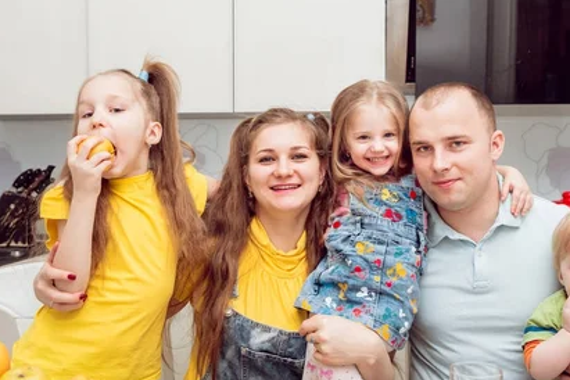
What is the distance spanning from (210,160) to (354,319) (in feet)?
5.45

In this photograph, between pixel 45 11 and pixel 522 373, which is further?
pixel 45 11

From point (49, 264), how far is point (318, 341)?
62 centimetres

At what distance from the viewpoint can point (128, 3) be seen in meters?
2.64

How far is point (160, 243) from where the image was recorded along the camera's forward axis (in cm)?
155

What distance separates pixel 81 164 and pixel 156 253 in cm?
27

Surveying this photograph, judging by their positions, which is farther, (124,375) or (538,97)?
(538,97)

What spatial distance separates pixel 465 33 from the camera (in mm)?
2504

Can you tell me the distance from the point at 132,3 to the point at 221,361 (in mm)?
1617

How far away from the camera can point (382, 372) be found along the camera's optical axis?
1442 millimetres

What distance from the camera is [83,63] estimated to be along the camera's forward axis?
2.68 m

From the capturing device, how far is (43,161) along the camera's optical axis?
10.0 ft

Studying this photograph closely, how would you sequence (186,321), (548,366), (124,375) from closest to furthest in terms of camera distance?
1. (548,366)
2. (124,375)
3. (186,321)

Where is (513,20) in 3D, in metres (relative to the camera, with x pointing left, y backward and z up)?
(-0.87, -2.48, 0.64)

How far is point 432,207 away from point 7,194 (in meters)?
1.81

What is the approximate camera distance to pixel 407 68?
2.69m

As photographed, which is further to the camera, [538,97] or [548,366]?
[538,97]

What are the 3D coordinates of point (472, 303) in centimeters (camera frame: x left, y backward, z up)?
(-44, -153, -27)

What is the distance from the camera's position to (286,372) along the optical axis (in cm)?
154

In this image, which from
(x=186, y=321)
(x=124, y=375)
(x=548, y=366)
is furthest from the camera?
(x=186, y=321)

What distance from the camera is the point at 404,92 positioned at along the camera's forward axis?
9.16ft

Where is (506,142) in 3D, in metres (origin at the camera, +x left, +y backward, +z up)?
(-0.95, -2.79, 0.21)

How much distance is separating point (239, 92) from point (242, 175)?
1.00m
